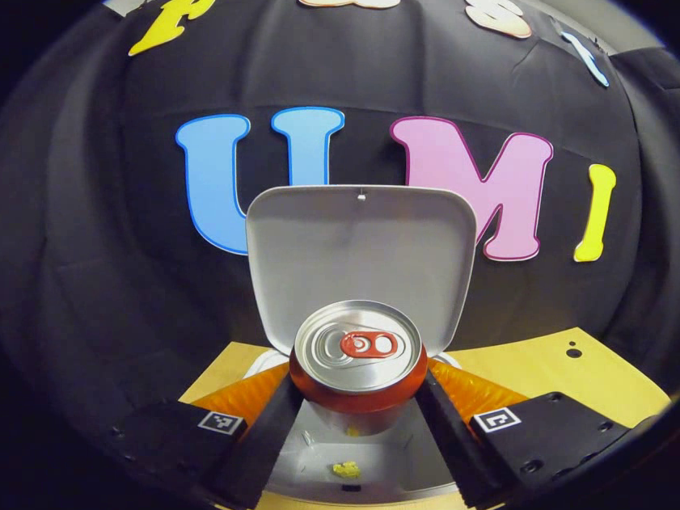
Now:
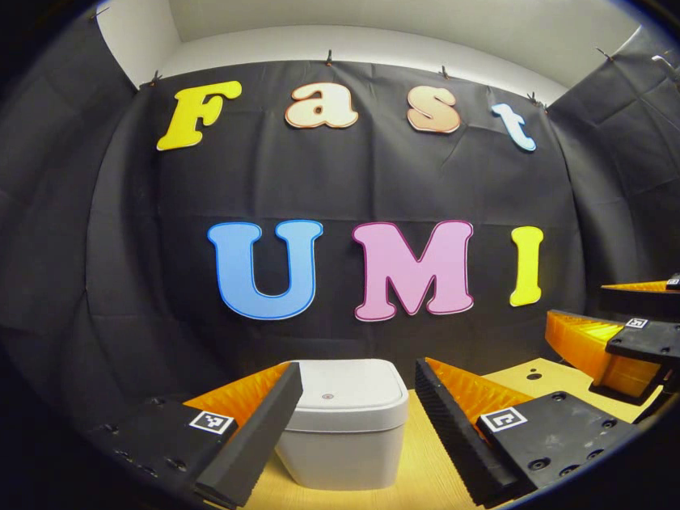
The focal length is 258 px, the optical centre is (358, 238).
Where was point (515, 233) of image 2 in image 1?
[592, 169]
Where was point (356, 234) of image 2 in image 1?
[396, 131]
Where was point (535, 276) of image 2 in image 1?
[602, 228]
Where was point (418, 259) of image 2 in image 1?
[483, 177]
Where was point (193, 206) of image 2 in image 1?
[161, 105]
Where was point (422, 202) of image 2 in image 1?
[491, 103]
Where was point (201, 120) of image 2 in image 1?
[186, 16]
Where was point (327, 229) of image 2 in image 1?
[351, 122]
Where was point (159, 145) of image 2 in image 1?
[131, 51]
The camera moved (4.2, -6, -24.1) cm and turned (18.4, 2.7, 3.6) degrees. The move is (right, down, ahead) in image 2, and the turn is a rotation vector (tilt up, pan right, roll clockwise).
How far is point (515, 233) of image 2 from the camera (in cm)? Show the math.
In image 1: (592, 169)
Lens distortion: too large to triangulate
Depth by eye ~ 75.2 cm
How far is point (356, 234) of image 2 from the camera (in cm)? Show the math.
In image 1: (396, 131)
Lens distortion: too large to triangulate
Depth by eye ~ 71.4 cm
